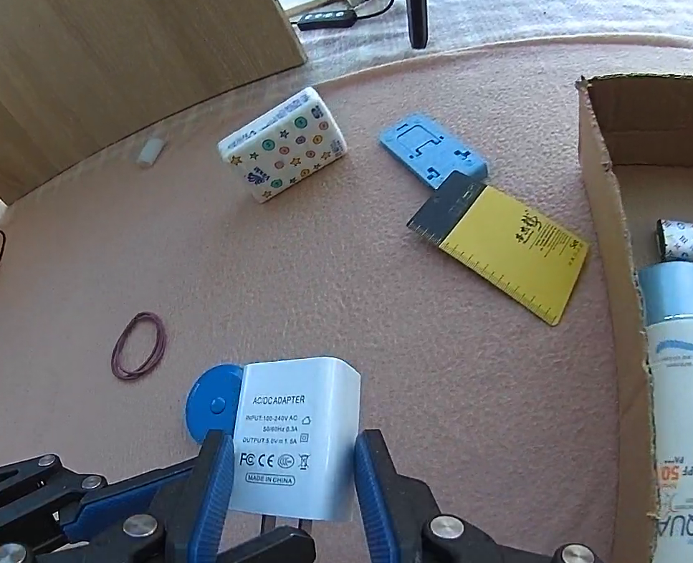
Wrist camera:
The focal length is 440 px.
I'd like to know the distance between the spot at pixel [146, 158] and the spot at pixel [477, 542]. Measure in centimeters. Answer: 43.5
How far off is the spot at pixel [21, 47] from whoever took this picture? Measure in centimeters. Answer: 35.6
What distance is the spot at pixel [108, 6] from the camera at? Measure in centimeters. Answer: 33.3
Let me know the depth of the spot at pixel [146, 158]. Measure in centimeters. Answer: 40.0
How far is it from the spot at pixel [611, 312] over to the spot at pixel [21, 47]? Measure in centimeters. Answer: 59.7
Depth to the spot at pixel [611, 312], please. Measure in centimeters. Answer: 18.8
